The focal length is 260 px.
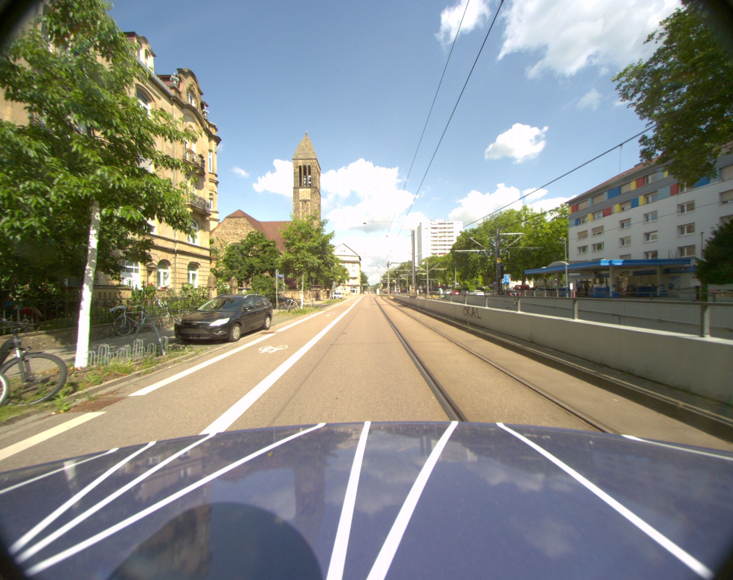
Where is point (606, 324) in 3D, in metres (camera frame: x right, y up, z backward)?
(12.11, -1.59, -13.08)

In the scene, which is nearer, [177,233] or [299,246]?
[177,233]

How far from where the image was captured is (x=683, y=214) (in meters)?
33.3

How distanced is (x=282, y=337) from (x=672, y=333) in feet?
50.4

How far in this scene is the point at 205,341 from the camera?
25.5 feet

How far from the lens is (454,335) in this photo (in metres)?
9.38

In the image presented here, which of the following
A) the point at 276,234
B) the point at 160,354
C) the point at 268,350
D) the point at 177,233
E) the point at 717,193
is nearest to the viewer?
the point at 177,233

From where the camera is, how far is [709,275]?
19.4 meters

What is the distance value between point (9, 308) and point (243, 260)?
120ft

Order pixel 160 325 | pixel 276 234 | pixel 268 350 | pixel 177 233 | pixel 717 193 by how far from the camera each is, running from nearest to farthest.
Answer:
pixel 177 233, pixel 268 350, pixel 160 325, pixel 717 193, pixel 276 234

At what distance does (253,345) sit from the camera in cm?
850

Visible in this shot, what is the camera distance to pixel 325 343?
27.9 ft

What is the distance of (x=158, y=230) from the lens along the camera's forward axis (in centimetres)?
496

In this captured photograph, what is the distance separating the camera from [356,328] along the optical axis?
455 inches

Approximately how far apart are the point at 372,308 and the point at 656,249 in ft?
141

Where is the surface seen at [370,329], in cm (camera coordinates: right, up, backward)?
(10, -159, -1135)

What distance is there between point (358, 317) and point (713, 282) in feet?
87.0

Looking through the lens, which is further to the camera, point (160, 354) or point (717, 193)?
point (717, 193)

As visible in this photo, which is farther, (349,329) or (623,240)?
(623,240)

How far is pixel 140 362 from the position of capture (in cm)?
629

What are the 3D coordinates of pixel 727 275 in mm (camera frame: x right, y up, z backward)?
(25660, 1232, -18369)

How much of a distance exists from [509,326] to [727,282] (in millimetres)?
24318

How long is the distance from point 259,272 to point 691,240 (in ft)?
199
